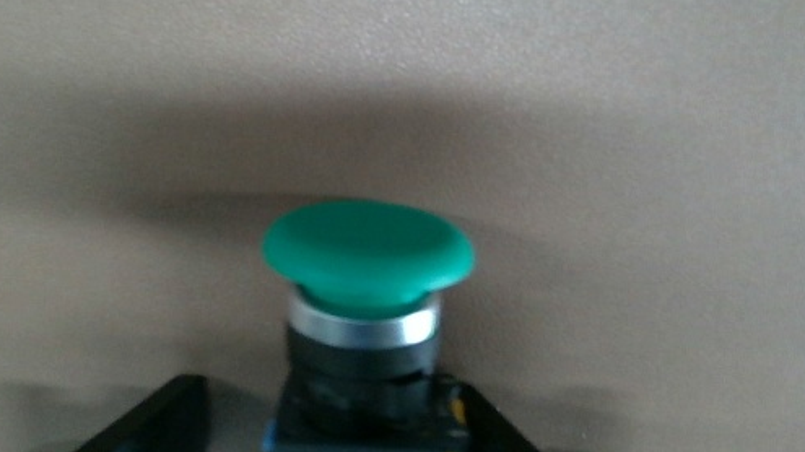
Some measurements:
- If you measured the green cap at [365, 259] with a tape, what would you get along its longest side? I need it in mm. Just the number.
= 38
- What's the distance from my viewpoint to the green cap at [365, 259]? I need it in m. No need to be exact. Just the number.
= 0.11
